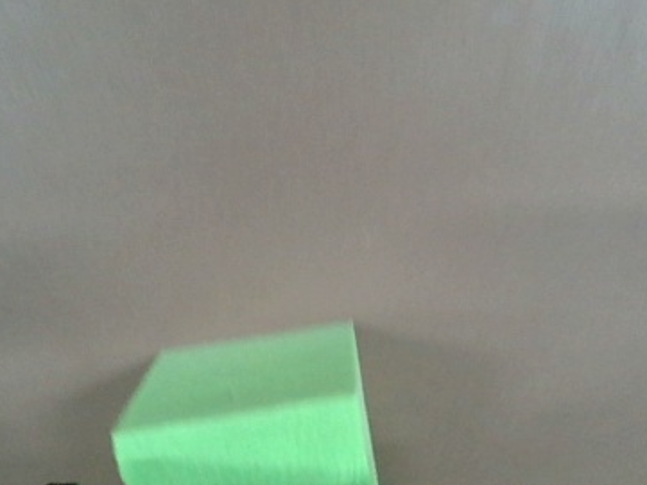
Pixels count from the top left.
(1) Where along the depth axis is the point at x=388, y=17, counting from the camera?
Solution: 20 centimetres.
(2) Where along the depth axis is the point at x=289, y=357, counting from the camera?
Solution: 19 centimetres.
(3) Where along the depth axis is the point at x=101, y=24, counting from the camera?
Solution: 20 centimetres.
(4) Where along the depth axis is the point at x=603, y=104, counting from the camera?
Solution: 21 centimetres.
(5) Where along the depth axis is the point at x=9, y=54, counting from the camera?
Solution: 20 centimetres.
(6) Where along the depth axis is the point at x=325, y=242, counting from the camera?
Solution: 21 centimetres.
